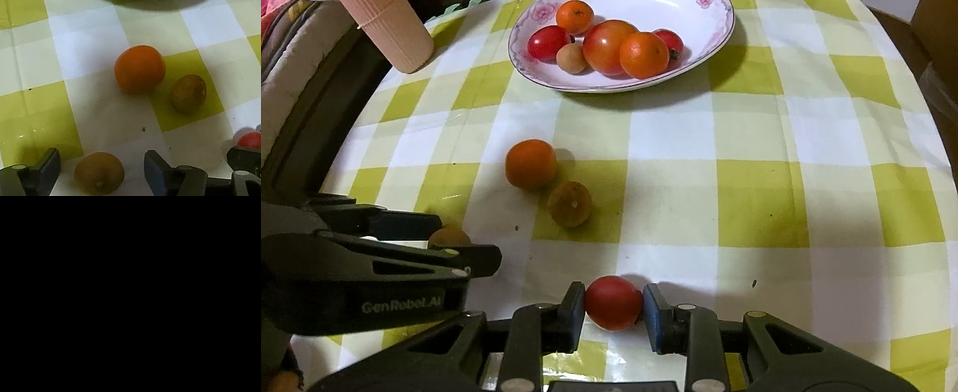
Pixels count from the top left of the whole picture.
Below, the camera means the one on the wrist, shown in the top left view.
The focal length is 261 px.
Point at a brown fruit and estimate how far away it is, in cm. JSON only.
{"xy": [98, 172], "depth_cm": 15.2}
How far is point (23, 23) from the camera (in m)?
0.20
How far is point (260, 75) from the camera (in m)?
0.20
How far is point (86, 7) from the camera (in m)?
0.21
